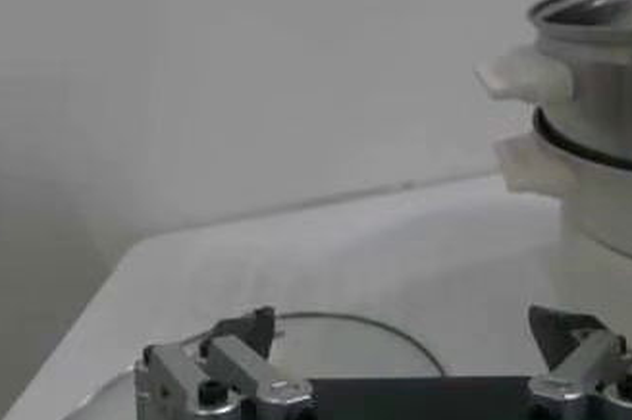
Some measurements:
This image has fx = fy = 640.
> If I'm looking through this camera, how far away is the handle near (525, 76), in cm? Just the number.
35.7
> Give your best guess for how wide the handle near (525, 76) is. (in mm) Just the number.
57
